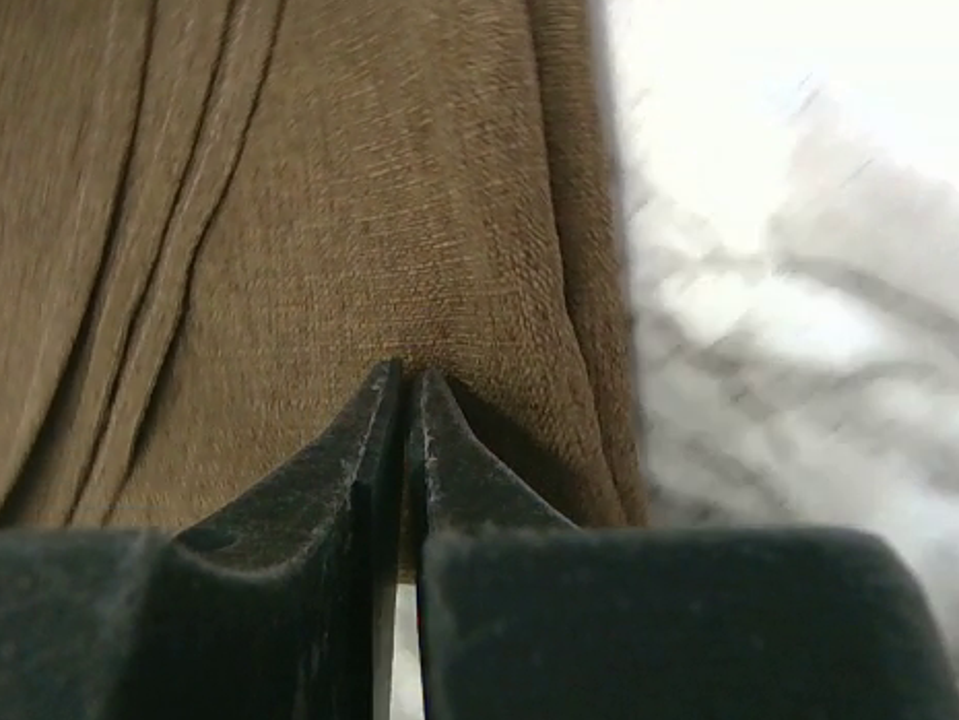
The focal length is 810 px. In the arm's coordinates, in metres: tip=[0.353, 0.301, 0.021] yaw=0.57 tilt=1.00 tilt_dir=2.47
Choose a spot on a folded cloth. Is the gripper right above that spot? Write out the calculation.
Folded cloth: pixel (291, 93)
Spot straight below the gripper: (418, 388)
Error right in the image ≈ -0.027 m
Error up in the image ≈ 0.059 m
Image right, in the arm's axes = (cos(yaw), sin(yaw)) = (cos(0.57), sin(0.57)) = (0.842, 0.540)
Image up, in the arm's axes = (-sin(yaw), cos(yaw)) = (-0.540, 0.842)
Move = error right × image right + error up × image up = -0.027 × (0.842, 0.540) + 0.059 × (-0.540, 0.842) = (-0.055, 0.035) m
Target = tip + move = (0.353, 0.301) + (-0.055, 0.035) = (0.298, 0.336) m
Distance to move = √((-0.055)² + 0.035²) = 0.065 m
Lined up (within 0.02 m)? 0.065 ≥ 0.02, so no
